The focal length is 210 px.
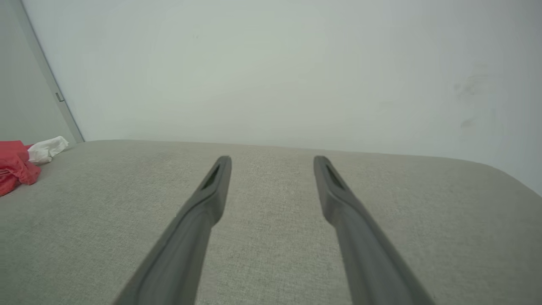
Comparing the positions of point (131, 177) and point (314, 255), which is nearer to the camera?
point (314, 255)

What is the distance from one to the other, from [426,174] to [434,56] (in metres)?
0.325

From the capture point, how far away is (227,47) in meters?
0.586

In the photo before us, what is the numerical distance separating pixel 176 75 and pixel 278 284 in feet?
2.175

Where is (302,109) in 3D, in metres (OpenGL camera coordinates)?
(0.097, 0.121, -0.614)

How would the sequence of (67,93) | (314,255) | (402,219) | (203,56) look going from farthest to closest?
(67,93) → (203,56) → (402,219) → (314,255)

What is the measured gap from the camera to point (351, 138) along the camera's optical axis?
620 mm

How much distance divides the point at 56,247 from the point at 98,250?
6.5 centimetres

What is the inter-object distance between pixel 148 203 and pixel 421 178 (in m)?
0.447

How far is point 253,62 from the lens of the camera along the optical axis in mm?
587

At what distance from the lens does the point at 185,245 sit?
0.065 m

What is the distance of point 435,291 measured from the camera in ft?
0.613

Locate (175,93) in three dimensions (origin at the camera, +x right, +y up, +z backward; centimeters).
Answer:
(-31.6, 18.8, -68.4)

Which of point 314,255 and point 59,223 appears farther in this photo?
point 59,223

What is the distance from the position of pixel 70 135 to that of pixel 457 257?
4.060 feet

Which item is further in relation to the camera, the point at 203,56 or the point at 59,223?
the point at 203,56

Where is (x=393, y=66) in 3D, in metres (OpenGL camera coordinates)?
(0.314, 0.214, -0.517)

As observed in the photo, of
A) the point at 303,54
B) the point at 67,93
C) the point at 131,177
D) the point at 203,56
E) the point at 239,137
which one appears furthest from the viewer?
the point at 67,93

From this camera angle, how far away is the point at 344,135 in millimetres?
620

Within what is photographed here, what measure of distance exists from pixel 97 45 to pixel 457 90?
3.592ft

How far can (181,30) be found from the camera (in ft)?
1.949

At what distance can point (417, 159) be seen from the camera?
41.7 centimetres

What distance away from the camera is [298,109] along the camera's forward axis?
0.616m
